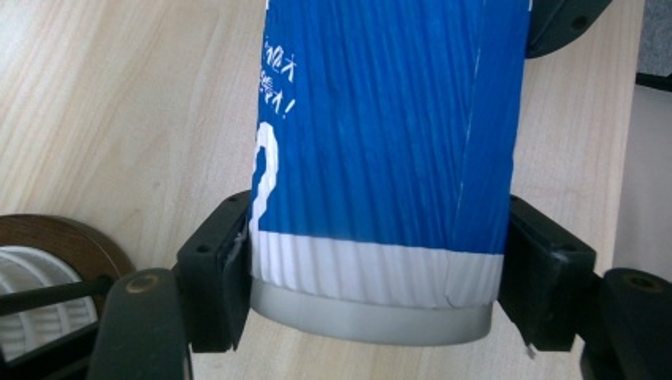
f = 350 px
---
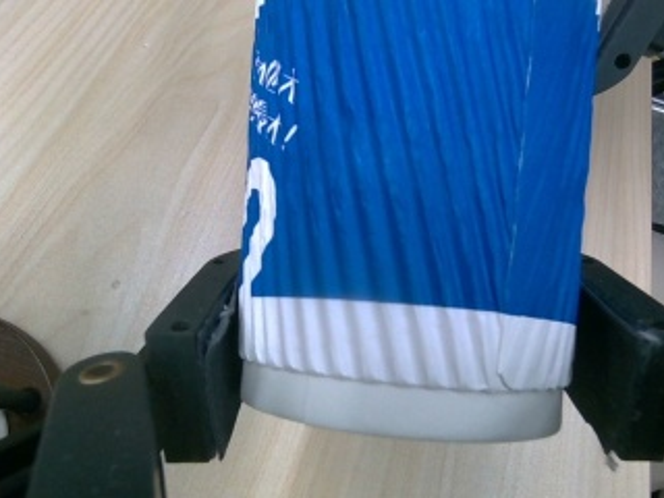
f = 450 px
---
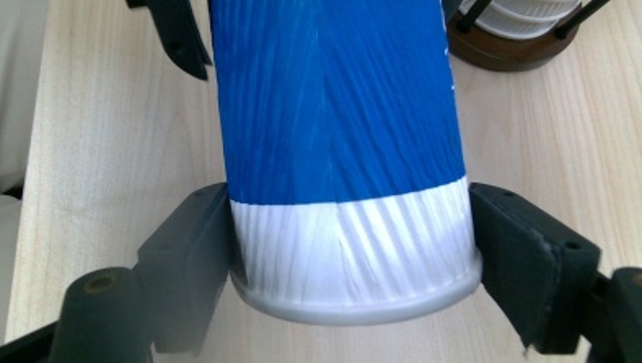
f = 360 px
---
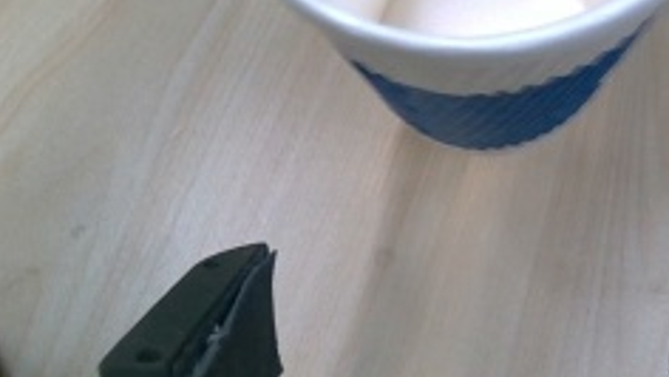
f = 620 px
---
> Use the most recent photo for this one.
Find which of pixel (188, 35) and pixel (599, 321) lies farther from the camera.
Pixel (188, 35) is further.
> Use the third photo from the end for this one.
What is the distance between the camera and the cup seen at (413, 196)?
Around 5.5 centimetres.
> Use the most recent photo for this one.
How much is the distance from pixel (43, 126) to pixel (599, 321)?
Close to 17.2 centimetres.
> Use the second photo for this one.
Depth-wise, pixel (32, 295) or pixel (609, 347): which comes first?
Looks like pixel (609, 347).
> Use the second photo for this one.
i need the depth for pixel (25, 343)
Depth: 16.2 centimetres.
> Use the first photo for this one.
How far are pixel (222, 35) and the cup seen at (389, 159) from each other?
It comes to 16.9 centimetres.
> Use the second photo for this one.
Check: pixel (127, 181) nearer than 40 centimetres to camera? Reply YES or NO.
YES
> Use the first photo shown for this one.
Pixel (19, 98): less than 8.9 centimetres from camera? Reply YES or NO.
NO
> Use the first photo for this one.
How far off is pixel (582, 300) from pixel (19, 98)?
Approximately 24.5 centimetres.
